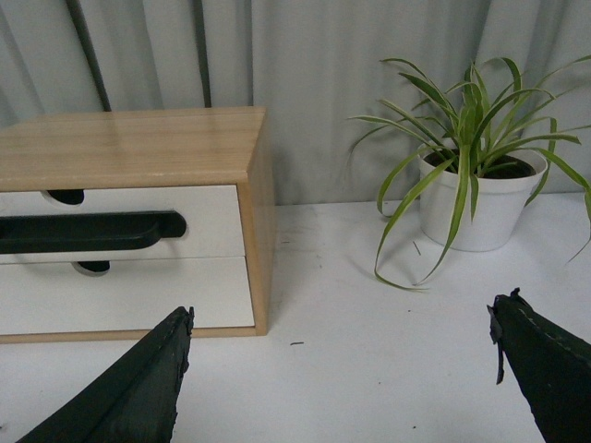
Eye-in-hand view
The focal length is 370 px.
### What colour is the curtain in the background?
The curtain is light grey.

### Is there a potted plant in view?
Yes, there is.

### What distance separates the handle at <88, 232> from the surface at <372, 417>?
Roughly 317mm

### distance the surface at <133, 17> and the surface at <111, 187>
Roughly 304mm

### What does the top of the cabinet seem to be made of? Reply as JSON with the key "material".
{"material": "wood"}

### Estimate how far from the lens the handle at <88, 232> is.
Roughly 336mm

### Could you estimate how far the surface at <372, 417> is from the camera?
Roughly 346mm

